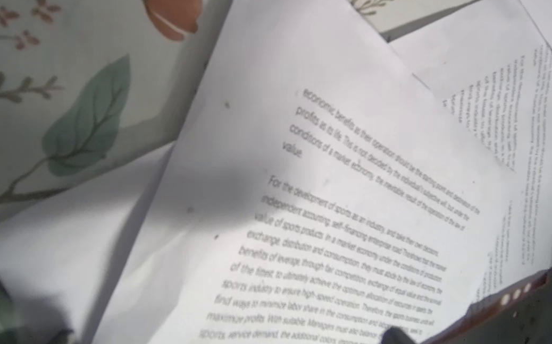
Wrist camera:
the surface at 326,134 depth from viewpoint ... 132 millimetres
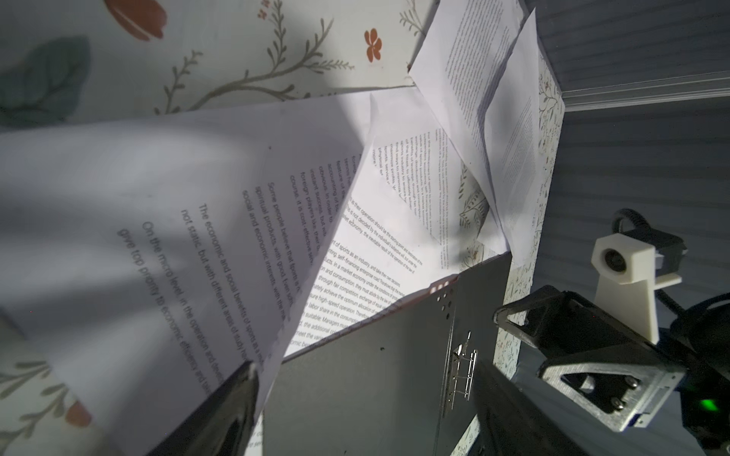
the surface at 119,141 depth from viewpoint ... 87 millimetres
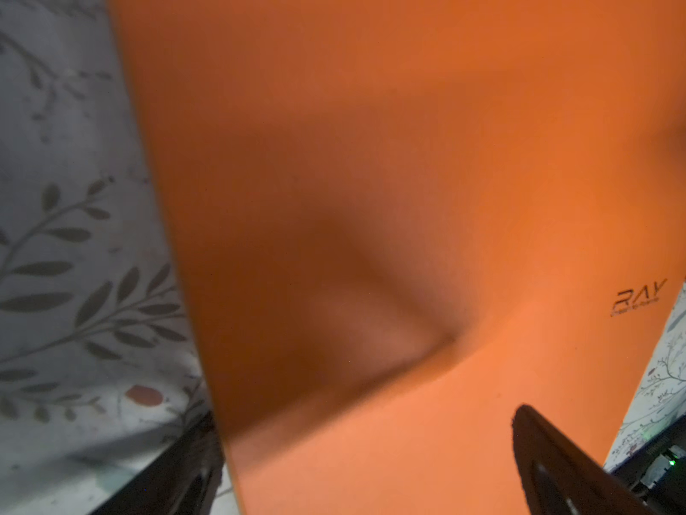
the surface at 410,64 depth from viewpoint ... 67 millimetres
